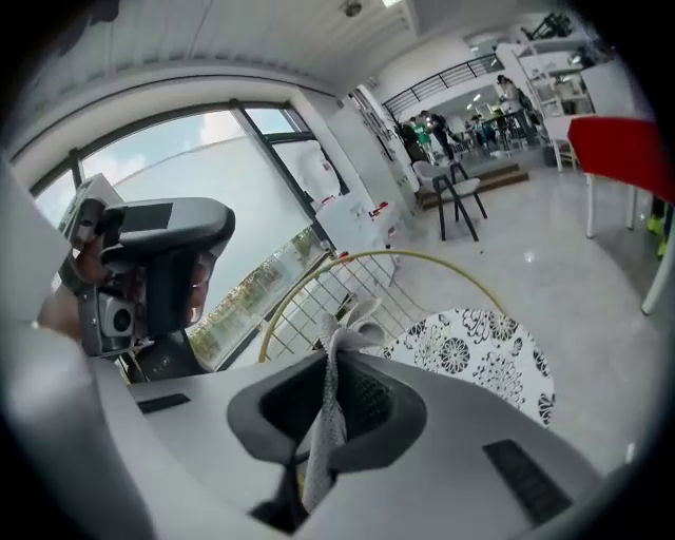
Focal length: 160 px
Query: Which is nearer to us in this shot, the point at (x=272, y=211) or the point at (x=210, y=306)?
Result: The point at (x=210, y=306)
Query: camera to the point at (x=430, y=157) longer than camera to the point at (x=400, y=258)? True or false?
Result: True
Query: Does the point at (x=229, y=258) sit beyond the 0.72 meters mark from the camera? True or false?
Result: True
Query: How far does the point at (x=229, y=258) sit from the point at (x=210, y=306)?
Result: 0.40 meters
